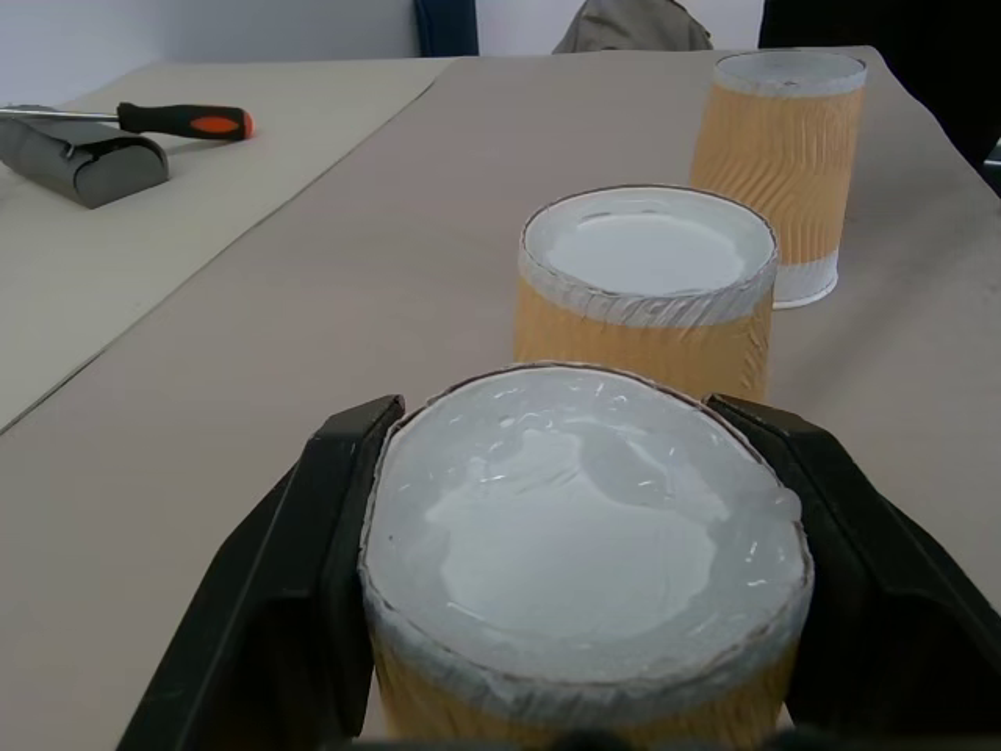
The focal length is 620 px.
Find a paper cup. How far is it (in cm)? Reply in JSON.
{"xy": [779, 121], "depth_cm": 21.1}
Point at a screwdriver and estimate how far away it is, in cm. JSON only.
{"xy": [193, 121], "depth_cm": 45.7}
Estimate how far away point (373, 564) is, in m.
0.06
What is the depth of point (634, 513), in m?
0.07
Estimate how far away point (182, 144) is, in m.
0.49
